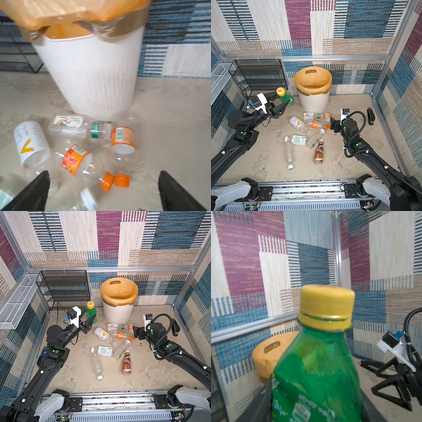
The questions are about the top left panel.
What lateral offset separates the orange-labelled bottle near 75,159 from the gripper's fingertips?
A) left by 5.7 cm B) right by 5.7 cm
A
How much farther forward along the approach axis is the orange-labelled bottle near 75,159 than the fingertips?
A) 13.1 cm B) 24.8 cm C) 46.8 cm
A
